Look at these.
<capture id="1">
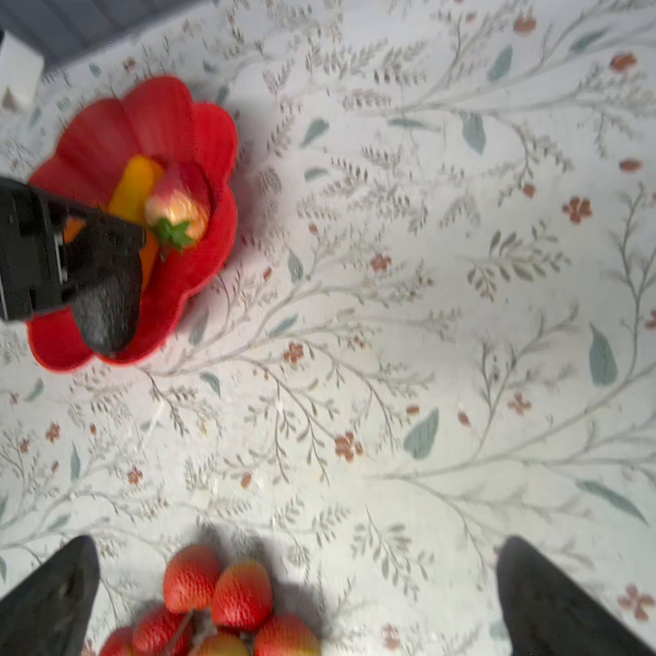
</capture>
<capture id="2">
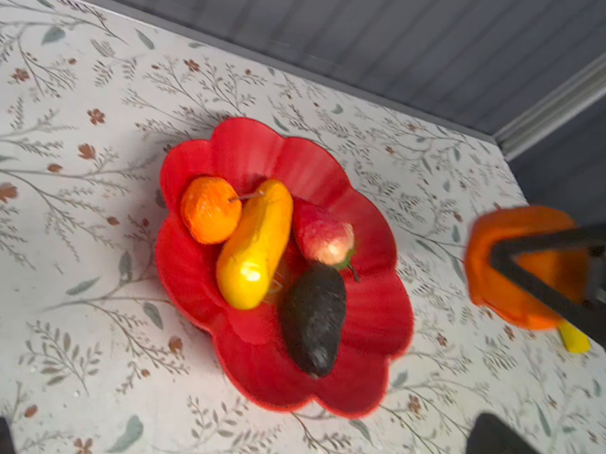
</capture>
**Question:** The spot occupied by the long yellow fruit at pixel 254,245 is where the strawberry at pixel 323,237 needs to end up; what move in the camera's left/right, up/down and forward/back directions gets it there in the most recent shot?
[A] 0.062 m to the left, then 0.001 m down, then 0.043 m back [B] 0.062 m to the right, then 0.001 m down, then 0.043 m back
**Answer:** A

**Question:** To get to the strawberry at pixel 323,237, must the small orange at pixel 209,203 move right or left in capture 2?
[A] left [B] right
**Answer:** B

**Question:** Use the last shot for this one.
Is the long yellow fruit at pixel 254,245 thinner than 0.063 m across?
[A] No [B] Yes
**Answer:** B

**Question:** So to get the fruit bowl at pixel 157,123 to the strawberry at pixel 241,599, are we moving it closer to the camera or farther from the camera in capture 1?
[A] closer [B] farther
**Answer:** A

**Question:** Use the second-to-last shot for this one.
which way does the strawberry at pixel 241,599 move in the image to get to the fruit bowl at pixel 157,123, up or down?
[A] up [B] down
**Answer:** A

